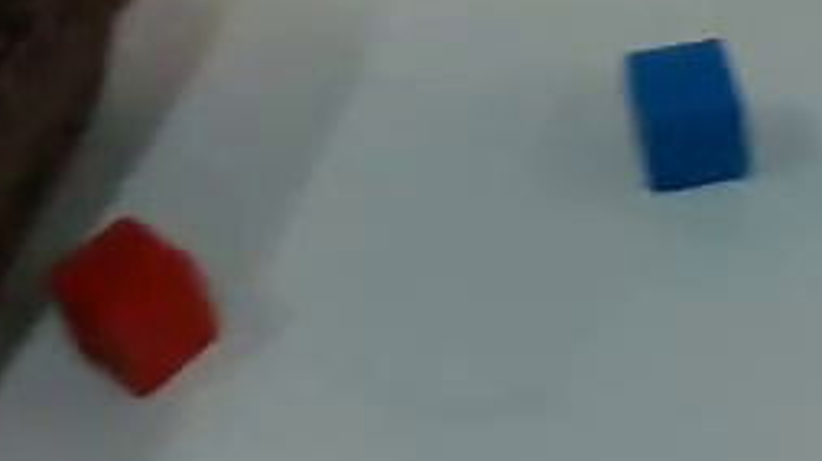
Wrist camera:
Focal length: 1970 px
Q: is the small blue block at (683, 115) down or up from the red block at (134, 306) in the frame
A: up
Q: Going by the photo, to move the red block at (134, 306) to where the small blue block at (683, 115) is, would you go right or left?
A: right
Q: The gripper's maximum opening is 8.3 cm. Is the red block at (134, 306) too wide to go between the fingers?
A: no
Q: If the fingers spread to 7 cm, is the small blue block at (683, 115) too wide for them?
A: no
